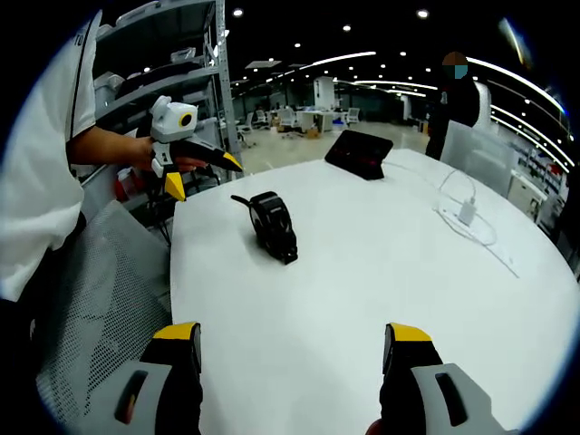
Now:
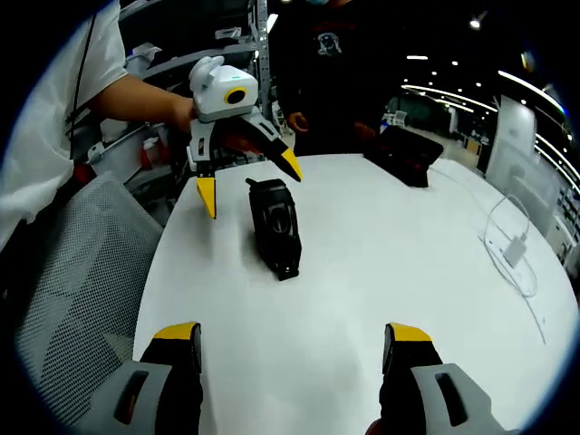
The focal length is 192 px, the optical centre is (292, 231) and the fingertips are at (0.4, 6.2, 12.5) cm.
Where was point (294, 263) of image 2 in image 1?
[293, 249]
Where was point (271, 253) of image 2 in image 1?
[276, 244]
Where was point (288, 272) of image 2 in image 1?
[291, 256]
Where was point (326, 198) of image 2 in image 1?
[301, 201]
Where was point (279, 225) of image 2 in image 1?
[281, 222]
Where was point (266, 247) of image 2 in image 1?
[273, 241]
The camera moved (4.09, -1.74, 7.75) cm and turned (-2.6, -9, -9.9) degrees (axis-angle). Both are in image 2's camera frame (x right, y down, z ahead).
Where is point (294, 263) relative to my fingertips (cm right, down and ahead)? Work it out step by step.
Same point in image 1: (293, 249)
Lens distortion: small
With the camera's turn undone = (293, 249) rotated by (2.6, 9, 9.9) degrees = (321, 243)
Disparity in x = 321 - 294 = 27 px
Pixels from centre = 321 - 292 = 29 px
Depth = (focal length * move right - pixels from centre * move ahead) / disparity = (192 * 4.09 - 29 * 7.75) / 27 = (785.28 - 224.75) / 27 = 560.53 / 27 = 20.8 cm
Right of the camera = (x - centre x) * depth / focal length = (294 - 292) * 20.8 / 192 = 0.2 cm
Down from the camera = (y - centre y) * depth / focal length = (263 - 231) * 20.8 / 192 = 3.5 cm
From the fingertips = (right, down, depth) - fingertips = (0.2, 3.5, 20.8) - (0.4, 6.2, 12.5) = (-0.2, -2.7, 8.3) cm
If I closed now, would that point be between the fingertips? no
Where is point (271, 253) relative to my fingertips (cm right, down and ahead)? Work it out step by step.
Same point in image 1: (276, 244)
Lens distortion: small
With the camera's turn undone = (276, 244) rotated by (2.6, 9, 9.9) degrees = (305, 235)
Disparity in x = 305 - 271 = 34 px
Pixels from centre = 305 - 292 = 13 px
Depth = (focal length * move right - pixels from centre * move ahead) / disparity = (192 * 4.09 - 13 * 7.75) / 34 = (785.28 - 100.75) / 34 = 684.53 / 34 = 20.1 cm
Right of the camera = (x - centre x) * depth / focal length = (271 - 292) * 20.1 / 192 = -2.2 cm
Down from the camera = (y - centre y) * depth / focal length = (253 - 231) * 20.1 / 192 = 2.3 cm
From the fingertips = (right, down, depth) - fingertips = (-2.2, 2.3, 20.1) - (0.4, 6.2, 12.5) = (-2.6, -3.9, 7.6) cm
If I closed now, would that point be between the fingertips? no
